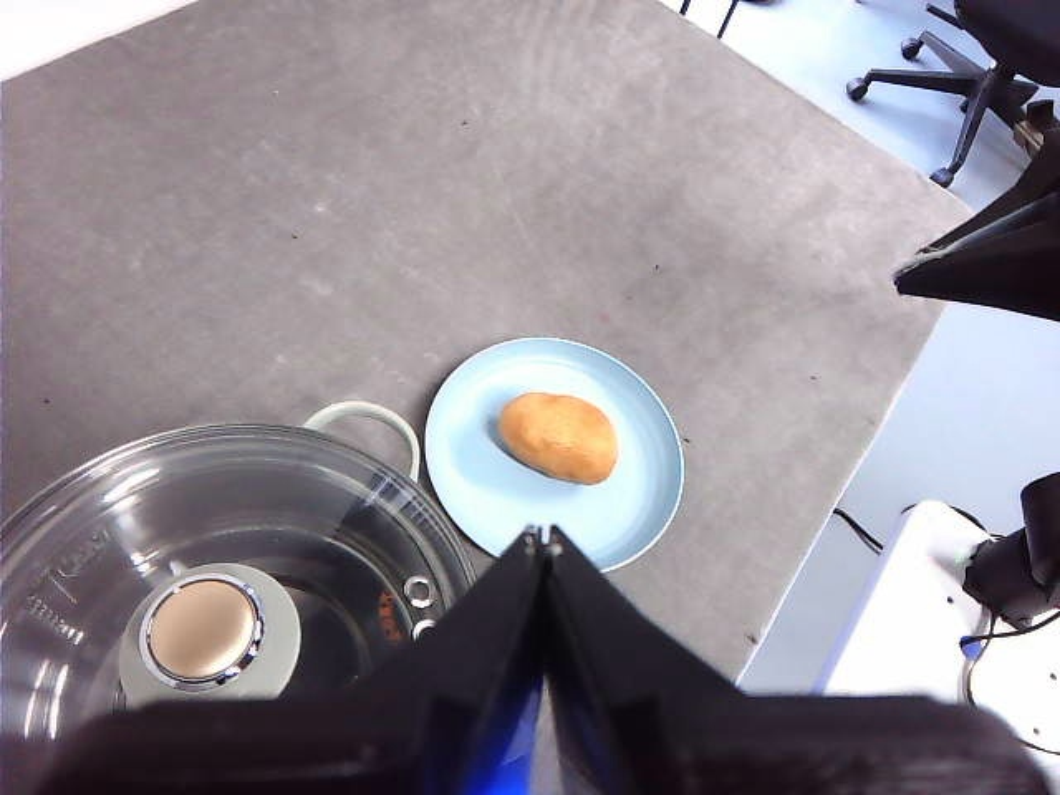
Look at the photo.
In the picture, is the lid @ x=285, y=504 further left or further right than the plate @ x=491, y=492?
left
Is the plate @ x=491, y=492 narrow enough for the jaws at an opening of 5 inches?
No.
